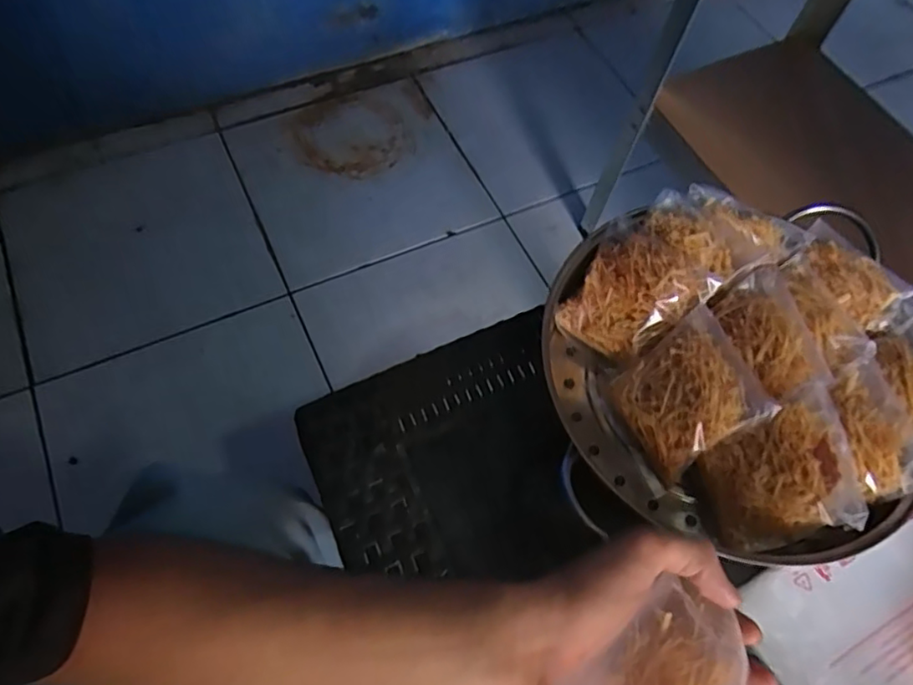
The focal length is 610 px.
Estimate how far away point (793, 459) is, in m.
0.38
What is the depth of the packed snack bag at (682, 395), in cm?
42.3
